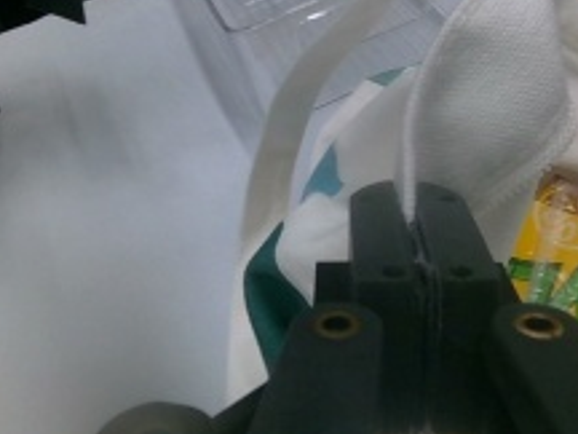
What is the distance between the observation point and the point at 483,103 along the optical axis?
111 mm

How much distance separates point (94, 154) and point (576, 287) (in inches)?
12.08

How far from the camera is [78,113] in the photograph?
0.427 meters

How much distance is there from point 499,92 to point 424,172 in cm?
2.2

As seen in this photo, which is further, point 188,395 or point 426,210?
point 188,395

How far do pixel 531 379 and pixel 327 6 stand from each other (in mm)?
416

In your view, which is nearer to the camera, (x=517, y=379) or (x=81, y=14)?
(x=517, y=379)

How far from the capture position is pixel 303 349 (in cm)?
6.6

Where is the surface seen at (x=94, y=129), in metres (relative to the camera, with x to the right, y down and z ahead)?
(-0.131, -0.060, 0.411)

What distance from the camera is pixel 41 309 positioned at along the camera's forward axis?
33.0cm

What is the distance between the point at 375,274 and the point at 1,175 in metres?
0.389

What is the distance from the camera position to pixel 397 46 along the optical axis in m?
0.385

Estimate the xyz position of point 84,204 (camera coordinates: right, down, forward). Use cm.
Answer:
(-12.3, -0.8, 36.9)

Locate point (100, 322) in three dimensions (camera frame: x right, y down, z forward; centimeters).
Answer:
(-9.6, 5.4, 31.3)

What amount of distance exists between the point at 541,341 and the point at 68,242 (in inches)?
12.95

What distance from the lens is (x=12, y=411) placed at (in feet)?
0.974

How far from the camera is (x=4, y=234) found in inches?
14.71

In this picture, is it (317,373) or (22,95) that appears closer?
(317,373)

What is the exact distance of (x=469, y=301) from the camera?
7.4cm

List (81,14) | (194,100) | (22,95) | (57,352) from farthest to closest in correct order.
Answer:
(22,95) > (194,100) > (81,14) > (57,352)

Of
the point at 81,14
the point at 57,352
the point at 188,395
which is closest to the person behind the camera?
the point at 188,395

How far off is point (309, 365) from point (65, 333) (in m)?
0.281

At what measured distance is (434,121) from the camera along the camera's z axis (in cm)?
11.4
